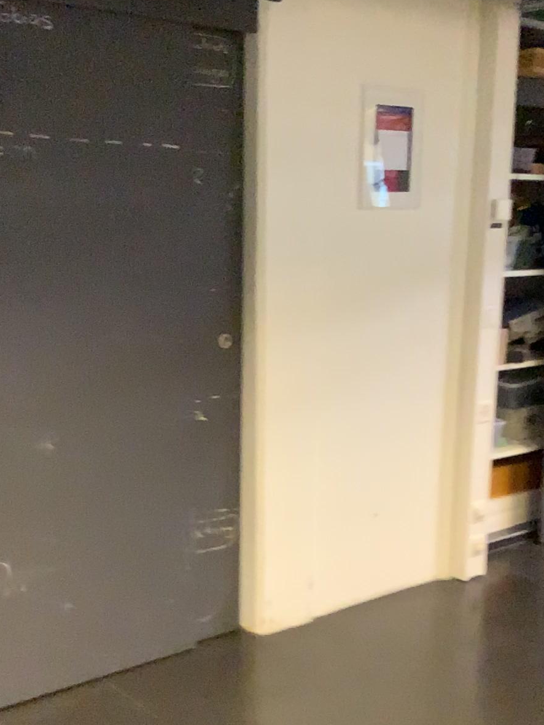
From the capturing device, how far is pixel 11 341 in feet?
9.09

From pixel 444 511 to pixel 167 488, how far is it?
1.34m

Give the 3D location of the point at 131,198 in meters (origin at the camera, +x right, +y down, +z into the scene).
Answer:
(-0.42, -0.49, 2.97)

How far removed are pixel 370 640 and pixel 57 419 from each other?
1.39m

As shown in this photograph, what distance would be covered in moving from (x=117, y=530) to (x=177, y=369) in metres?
0.55

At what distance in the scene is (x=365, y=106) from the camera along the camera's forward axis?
11.4 feet

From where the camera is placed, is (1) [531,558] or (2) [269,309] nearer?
(2) [269,309]

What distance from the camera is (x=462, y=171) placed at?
3.85 m

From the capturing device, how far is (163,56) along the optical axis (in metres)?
2.99

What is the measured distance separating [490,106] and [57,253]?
6.19ft

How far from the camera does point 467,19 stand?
150 inches

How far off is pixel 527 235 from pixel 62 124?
2575 mm

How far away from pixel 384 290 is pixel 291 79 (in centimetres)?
84

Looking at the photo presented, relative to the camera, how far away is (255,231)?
327 centimetres

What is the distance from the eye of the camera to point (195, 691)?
3.00 m

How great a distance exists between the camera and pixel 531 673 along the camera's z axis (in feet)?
10.3

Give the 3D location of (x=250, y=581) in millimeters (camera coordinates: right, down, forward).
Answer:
(-74, 768, 3420)

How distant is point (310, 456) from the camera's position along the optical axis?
353cm

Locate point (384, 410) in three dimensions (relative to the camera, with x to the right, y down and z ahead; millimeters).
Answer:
(425, 184, 3758)
